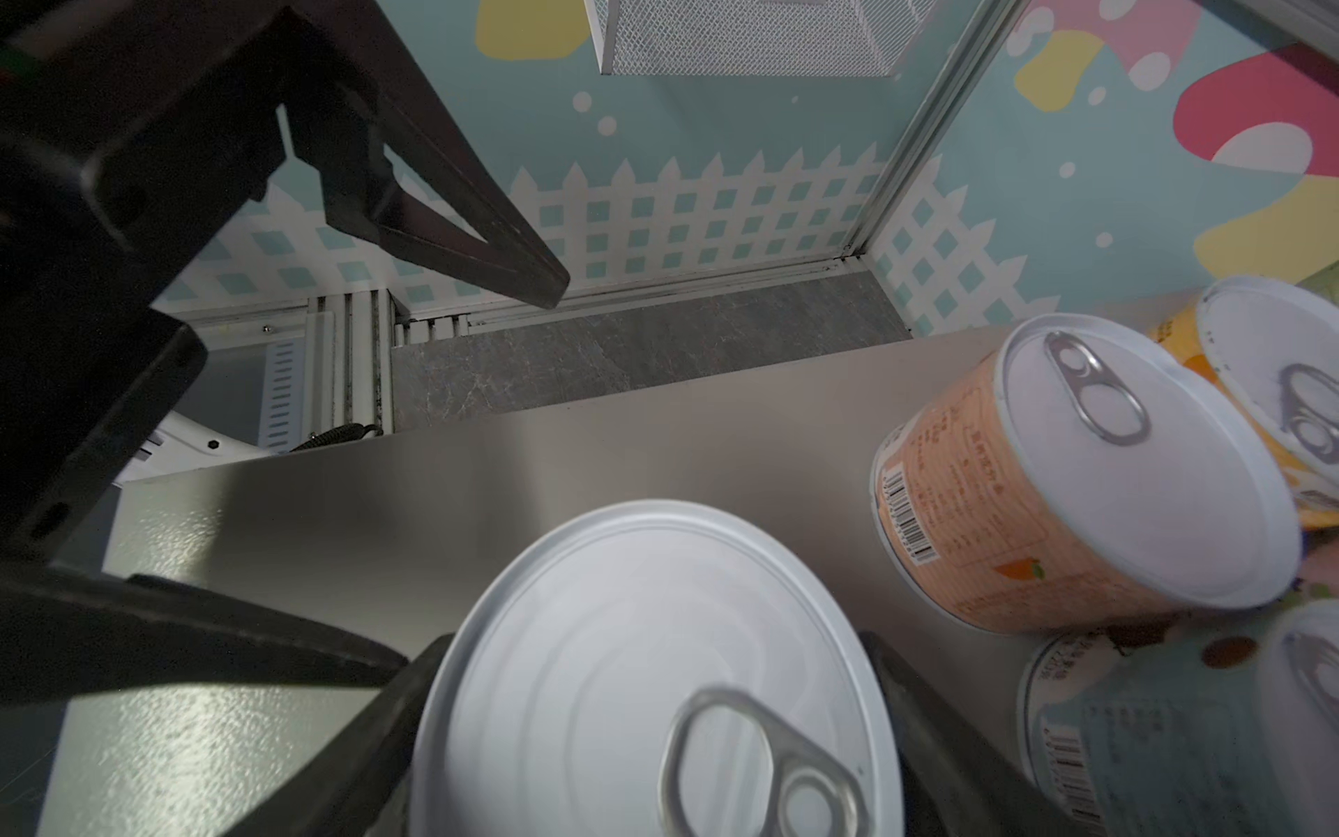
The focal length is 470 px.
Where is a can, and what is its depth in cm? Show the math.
Position in the image: (616, 616)
Opposite edges: (439, 668), (873, 668)
Size in pixels = 873 - 439 = 434 px
True size: about 7.3 cm
Distance from the camera = focal length * true size / size in pixels = 470 * 7.3 / 434 = 7.9 cm
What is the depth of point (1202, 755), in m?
0.099
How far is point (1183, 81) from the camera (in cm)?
41.8
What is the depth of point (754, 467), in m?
0.169
